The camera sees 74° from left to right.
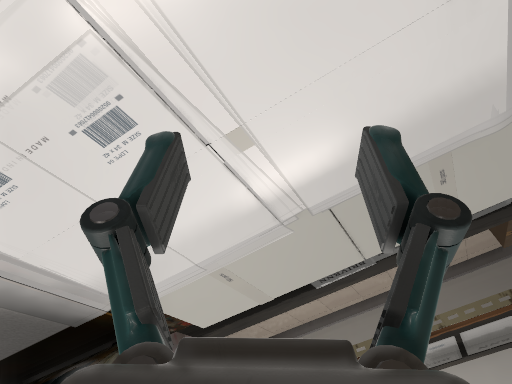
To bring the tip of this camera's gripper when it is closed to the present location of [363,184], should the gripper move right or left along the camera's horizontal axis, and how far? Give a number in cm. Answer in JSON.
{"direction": "right", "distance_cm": 3.7}

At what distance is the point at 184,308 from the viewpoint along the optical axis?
2.379 ft

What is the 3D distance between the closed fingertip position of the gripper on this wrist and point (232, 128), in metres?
0.27

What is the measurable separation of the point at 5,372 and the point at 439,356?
1380mm

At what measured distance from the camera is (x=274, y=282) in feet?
2.34

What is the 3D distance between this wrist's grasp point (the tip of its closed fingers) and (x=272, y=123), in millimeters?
270

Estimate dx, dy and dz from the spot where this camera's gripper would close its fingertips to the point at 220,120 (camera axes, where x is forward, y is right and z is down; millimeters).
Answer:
(247, -46, -70)

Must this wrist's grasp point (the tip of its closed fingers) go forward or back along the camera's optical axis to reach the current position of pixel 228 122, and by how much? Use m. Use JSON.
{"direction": "forward", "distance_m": 0.250}

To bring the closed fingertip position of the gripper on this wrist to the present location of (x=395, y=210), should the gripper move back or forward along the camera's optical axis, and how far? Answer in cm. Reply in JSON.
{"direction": "back", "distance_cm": 3.5}

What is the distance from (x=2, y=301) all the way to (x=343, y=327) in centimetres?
290.2

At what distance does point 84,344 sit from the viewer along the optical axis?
773 mm

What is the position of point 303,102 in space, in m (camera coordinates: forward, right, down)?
(0.383, 0.053, -0.101)

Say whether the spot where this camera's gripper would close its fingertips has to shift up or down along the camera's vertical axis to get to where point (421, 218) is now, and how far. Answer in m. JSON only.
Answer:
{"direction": "down", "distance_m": 0.018}

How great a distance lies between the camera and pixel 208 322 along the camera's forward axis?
0.80 m

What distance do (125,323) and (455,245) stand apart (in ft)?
0.29

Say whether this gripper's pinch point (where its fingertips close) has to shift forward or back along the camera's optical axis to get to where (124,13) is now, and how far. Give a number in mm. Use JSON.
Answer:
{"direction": "forward", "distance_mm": 152}

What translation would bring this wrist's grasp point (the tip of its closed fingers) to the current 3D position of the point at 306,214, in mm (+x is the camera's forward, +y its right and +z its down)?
(418, 77, 47)

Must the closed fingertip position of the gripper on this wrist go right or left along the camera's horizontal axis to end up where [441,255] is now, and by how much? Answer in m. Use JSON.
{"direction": "right", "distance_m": 0.044}

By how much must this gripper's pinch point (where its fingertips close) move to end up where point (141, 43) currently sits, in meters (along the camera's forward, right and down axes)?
(0.172, -0.110, -0.124)

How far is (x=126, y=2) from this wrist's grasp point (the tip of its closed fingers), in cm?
23.7
